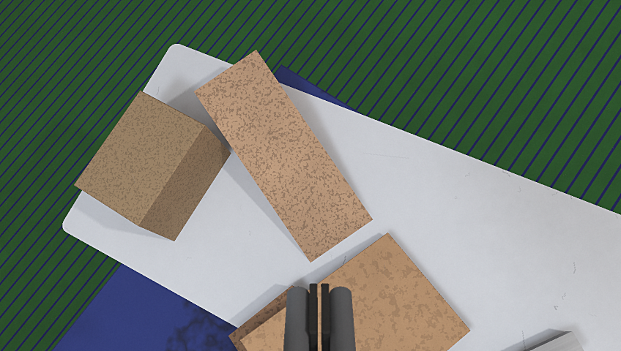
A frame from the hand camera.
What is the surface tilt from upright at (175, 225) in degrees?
about 0 deg
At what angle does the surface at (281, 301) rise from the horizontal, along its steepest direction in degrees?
about 0 deg
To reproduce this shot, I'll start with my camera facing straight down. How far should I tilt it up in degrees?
about 20 deg
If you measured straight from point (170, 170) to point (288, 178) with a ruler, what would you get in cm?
about 9 cm
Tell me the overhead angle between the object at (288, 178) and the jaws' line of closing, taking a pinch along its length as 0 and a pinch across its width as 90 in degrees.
about 57 deg
